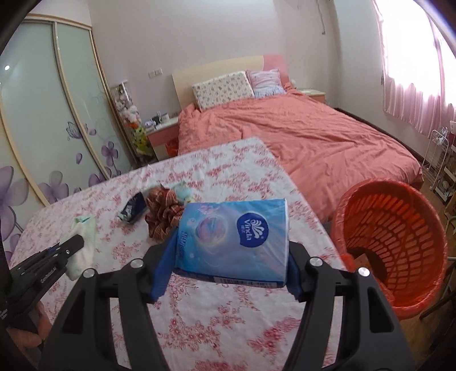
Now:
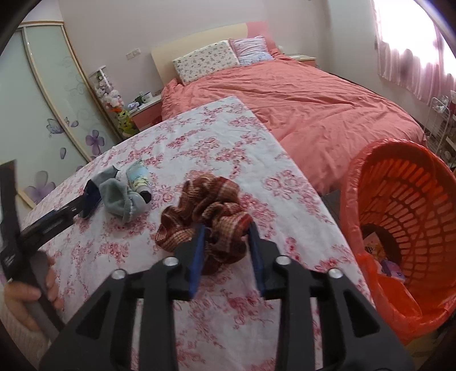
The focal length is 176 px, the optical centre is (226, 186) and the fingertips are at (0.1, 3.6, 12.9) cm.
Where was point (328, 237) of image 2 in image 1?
[322, 243]
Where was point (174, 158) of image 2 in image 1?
[214, 185]
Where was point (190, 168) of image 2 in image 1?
[228, 194]
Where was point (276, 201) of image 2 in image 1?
[290, 220]
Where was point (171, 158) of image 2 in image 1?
[211, 184]
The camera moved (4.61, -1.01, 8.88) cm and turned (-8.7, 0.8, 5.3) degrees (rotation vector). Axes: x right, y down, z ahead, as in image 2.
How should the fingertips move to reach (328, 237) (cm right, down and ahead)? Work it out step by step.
In image 1: (322, 243)
Lens distortion: large, but it mostly cancels out here
With the camera's turn undone = (322, 243) rotated by (8.7, -0.8, -5.3) degrees = (319, 206)
Disparity in y = 206 - 237 = -31 px
Pixels from centre = 206 - 186 = 20 px
Depth = (focal length * move down - pixels from centre * move ahead) / disparity = (176 * (-1.01) - 20 * 8.88) / (-31) = (-177.76 - 177.6) / (-31) = -355.36 / (-31) = 11.5 cm
Right of the camera ≈ 7.8 cm
Down from the camera ≈ 3.9 cm
Offset = (right, down, depth) - fingertips = (7.8, 3.9, 11.5) - (0.1, 3.6, 12.9) = (7.7, 0.3, -1.4) cm
Between the fingers? no
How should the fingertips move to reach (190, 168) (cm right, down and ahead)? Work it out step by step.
In image 1: (228, 194)
Lens distortion: small
With the camera's turn undone = (228, 194) rotated by (8.7, -0.8, -5.3) degrees = (225, 167)
Disparity in x = 225 - 190 = 35 px
Pixels from centre = 225 - 226 = -1 px
Depth = (focal length * move right - pixels from centre * move ahead) / disparity = (176 * 4.61 - (-1) * 8.88) / 35 = (811.36 - (-8.88)) / 35 = 820.24 / 35 = 23.4 cm
Right of the camera ≈ -4.9 cm
Down from the camera ≈ -2.5 cm
Offset = (right, down, depth) - fingertips = (-4.9, -2.5, 23.4) - (0.1, 3.6, 12.9) = (-5.0, -6.1, 10.5) cm
Between the fingers? no
